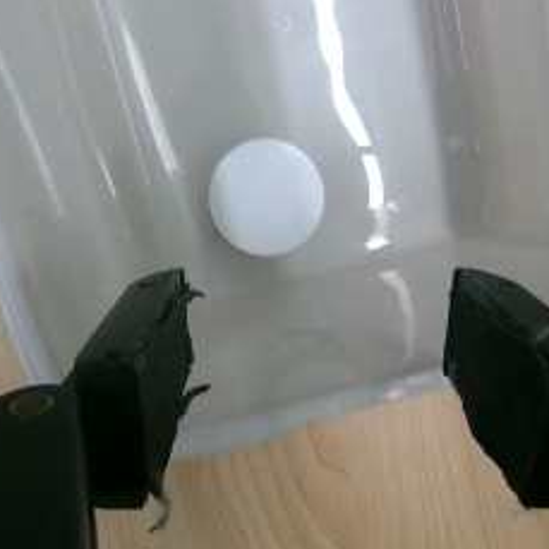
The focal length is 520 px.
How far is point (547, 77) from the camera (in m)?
0.210
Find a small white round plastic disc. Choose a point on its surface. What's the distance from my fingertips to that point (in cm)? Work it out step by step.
Where the fingertips would meet: pixel (318, 310), depth ≈ 11.2 cm
Small white round plastic disc: pixel (264, 192), depth ≈ 18.2 cm
Ahead = object depth - fingertip depth = 18.2 - 11.2 = 7.0 cm
Right of the fingertips ≈ -1.3 cm
Down from the fingertips ≈ -3.7 cm
Distance = √(ahead² + right² + down²) = √(7.0² + (-1.3)² + (-3.7)²) = 8.0 cm
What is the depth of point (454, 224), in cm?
23.9
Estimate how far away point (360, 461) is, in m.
0.260
